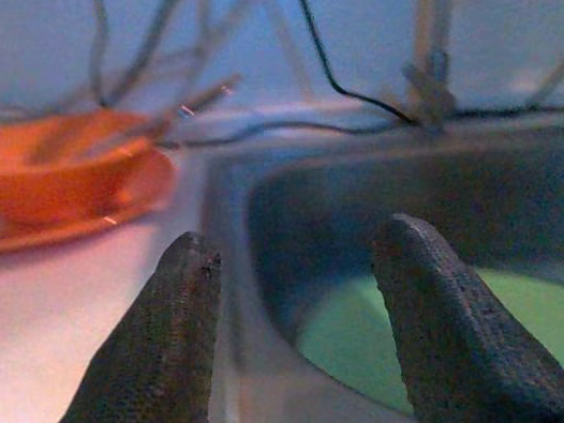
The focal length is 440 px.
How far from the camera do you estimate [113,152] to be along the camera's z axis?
0.984 feet

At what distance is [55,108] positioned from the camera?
49.3 centimetres

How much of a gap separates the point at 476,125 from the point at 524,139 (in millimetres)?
63

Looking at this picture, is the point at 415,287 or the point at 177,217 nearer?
the point at 415,287

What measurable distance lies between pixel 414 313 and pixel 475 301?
15 mm

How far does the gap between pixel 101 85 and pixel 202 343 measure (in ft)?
1.577

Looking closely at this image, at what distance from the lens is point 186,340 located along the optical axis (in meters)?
0.069

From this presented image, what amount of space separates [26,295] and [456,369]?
0.861ft

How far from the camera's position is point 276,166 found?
462mm

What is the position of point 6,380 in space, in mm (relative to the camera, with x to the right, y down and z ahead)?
(-125, 77, 193)

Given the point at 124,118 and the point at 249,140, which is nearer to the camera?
the point at 124,118

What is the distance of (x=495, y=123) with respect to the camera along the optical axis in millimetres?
557

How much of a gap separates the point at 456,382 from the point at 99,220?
308 millimetres

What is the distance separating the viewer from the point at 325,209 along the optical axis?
19.05 inches

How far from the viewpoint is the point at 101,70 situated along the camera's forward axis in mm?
483

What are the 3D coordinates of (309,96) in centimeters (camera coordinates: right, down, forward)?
(3.3, -13.9, 54.3)

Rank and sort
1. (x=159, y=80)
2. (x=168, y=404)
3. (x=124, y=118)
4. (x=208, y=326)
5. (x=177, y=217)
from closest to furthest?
(x=168, y=404) < (x=208, y=326) < (x=177, y=217) < (x=124, y=118) < (x=159, y=80)

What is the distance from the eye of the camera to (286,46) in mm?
516

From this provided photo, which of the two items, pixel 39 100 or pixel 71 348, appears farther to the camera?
pixel 39 100

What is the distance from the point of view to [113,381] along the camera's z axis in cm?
6.0

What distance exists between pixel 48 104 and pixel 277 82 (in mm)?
264

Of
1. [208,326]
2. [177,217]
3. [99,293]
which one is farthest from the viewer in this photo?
[177,217]

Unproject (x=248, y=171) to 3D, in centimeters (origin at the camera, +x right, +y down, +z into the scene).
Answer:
(-3.5, -4.0, 45.1)
